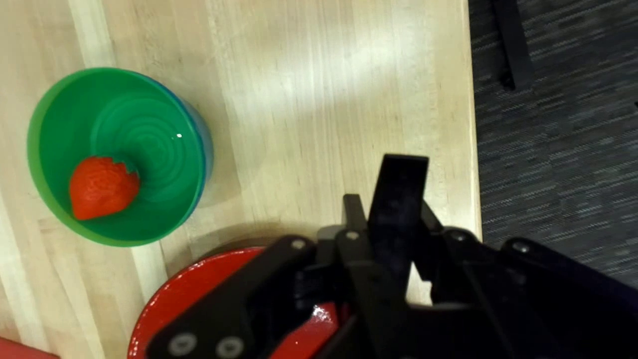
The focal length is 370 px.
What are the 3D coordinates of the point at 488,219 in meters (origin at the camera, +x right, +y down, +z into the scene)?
(0.581, 0.138, 1.256)

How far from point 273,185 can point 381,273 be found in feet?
0.664

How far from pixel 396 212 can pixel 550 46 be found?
127.8cm

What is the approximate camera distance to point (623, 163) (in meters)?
1.185

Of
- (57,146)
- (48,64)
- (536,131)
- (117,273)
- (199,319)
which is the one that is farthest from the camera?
(536,131)

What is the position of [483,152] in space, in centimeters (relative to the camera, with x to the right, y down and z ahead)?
(54.5, -9.0, 121.7)

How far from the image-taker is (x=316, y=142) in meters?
0.282

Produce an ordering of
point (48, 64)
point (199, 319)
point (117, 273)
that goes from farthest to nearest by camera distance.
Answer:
point (117, 273) > point (48, 64) > point (199, 319)

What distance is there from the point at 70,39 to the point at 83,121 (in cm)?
6.8

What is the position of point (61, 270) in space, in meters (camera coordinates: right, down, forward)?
(-0.232, 0.082, 0.329)

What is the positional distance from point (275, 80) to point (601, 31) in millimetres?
1283

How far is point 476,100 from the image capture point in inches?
46.72

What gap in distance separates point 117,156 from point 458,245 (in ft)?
0.869

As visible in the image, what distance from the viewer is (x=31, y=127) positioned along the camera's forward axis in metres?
0.251

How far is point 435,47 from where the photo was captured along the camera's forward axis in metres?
0.260

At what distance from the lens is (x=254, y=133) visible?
28.6cm

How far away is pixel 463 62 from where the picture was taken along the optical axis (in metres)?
0.260

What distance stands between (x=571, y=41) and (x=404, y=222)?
1.310 metres

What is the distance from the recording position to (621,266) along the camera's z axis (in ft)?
4.093

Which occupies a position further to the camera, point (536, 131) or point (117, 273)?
point (536, 131)

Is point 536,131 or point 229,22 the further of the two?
point 536,131

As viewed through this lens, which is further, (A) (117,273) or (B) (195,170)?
(A) (117,273)

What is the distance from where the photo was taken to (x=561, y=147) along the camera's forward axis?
1.193m
